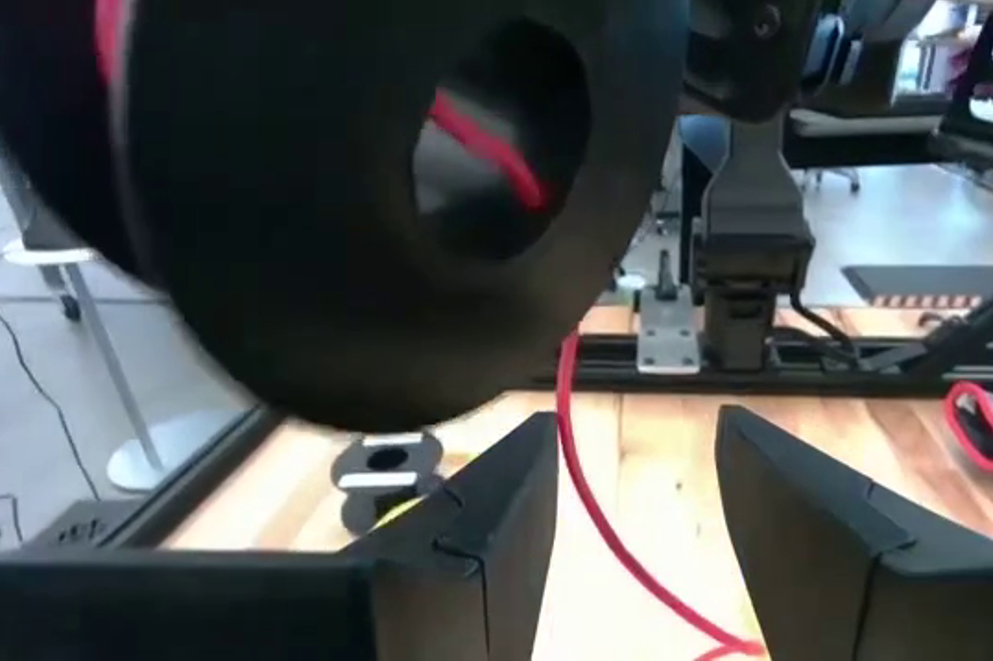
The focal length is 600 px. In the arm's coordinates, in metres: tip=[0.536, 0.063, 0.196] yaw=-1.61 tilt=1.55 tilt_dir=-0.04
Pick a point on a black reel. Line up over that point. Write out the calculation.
Black reel: at (362, 200)
Where the gripper would land: below the image
Error right in the image ≈ -0.026 m
Error up in the image ≈ -0.046 m (measured in the arm's xy plane; from this camera angle, the point appears above the landing spot)
Image right, in the arm's axes = (cos(yaw), sin(yaw)) = (cos(-1.61), sin(-1.61)) = (-0.039, -0.999)
Image up, in the arm's axes = (-sin(yaw), cos(yaw)) = (0.999, -0.039)
Move = error right × image right + error up × image up = -0.026 × (-0.039, -0.999) + (-0.046) × (0.999, -0.039) = (-0.045, 0.028) m
New position = tip + move = (0.536, 0.063) + (-0.045, 0.028) = (0.491, 0.091) m
Length of the move = √((-0.045)² + 0.028²) = 0.053 m
Lined up to begin with (within 0.02 m)? 0.053 ≥ 0.02, so no
